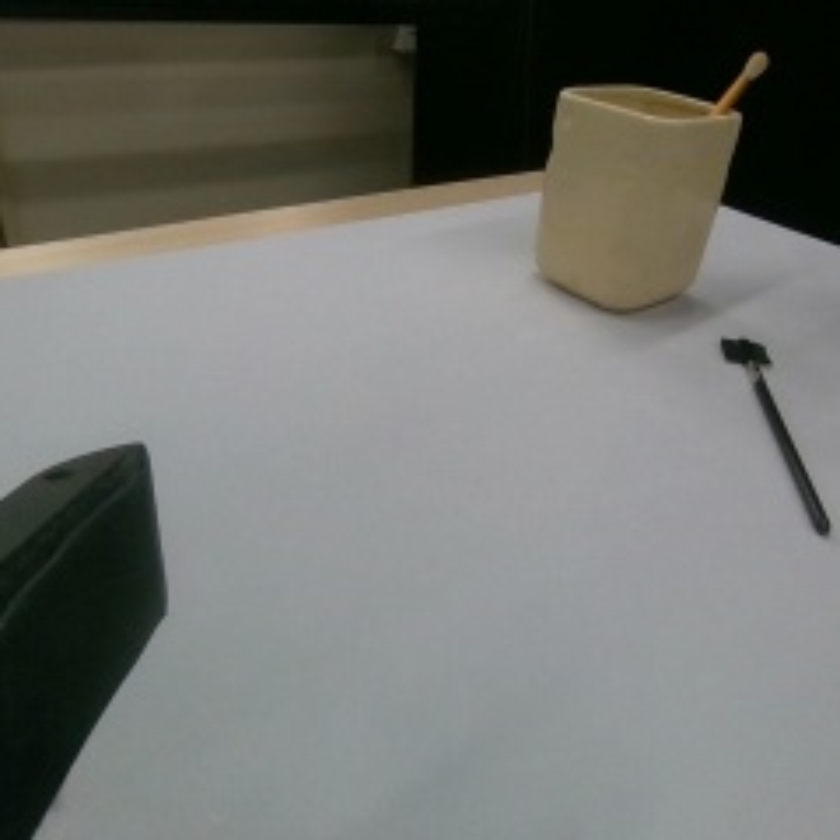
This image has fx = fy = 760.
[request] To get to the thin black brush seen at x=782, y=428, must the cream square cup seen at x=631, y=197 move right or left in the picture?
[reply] Right.
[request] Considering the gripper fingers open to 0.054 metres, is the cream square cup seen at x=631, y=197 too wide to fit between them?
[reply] Yes.
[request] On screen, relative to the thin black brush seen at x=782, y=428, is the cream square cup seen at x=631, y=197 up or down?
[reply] Up.
